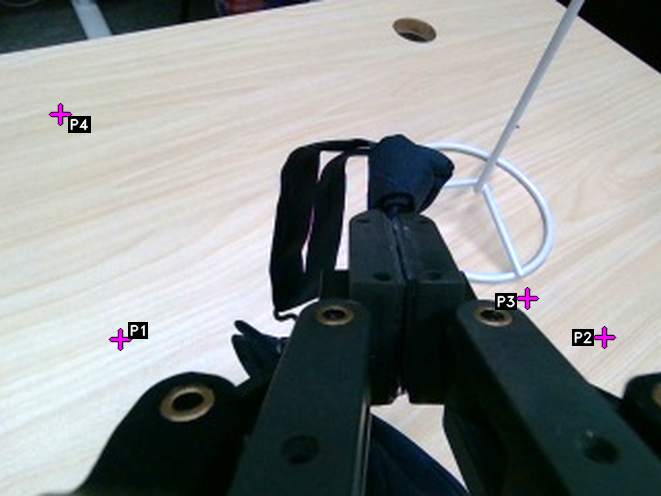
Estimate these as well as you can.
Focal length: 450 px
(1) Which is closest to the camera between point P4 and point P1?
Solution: point P1
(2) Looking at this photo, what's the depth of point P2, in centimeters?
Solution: 30
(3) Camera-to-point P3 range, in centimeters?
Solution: 31
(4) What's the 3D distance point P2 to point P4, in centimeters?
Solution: 43
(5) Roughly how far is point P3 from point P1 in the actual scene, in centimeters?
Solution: 26
